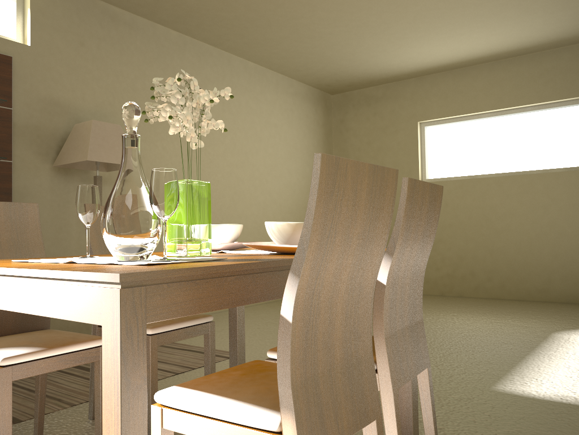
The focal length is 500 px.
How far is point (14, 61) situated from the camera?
390 centimetres

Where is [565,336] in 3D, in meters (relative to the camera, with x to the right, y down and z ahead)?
(2.21, 0.95, 4.02)

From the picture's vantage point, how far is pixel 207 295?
1.12m

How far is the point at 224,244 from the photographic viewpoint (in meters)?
1.93

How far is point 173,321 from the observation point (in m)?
2.26

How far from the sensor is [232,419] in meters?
1.10

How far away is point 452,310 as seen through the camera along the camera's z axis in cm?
545

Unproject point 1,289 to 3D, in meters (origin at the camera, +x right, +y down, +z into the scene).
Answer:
(-0.70, 0.17, 1.21)

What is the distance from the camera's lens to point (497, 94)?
6308 mm

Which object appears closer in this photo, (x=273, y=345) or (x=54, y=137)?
(x=273, y=345)

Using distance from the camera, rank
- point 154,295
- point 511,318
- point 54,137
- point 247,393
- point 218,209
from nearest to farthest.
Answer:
point 154,295, point 247,393, point 54,137, point 511,318, point 218,209

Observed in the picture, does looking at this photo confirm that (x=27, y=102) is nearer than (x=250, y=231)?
Yes

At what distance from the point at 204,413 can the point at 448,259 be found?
5.96 m

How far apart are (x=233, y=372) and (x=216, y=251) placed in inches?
28.0

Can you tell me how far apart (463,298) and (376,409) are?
18.1 ft

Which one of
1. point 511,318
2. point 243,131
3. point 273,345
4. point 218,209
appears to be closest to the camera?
point 273,345

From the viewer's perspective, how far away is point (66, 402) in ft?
8.59

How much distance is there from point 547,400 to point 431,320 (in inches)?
92.8

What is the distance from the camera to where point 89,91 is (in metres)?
4.41

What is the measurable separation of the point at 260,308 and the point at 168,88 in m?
4.45

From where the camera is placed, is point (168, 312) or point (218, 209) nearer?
point (168, 312)

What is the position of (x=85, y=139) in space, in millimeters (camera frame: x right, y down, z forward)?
(-1586, -608, 3891)

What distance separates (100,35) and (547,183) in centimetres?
513
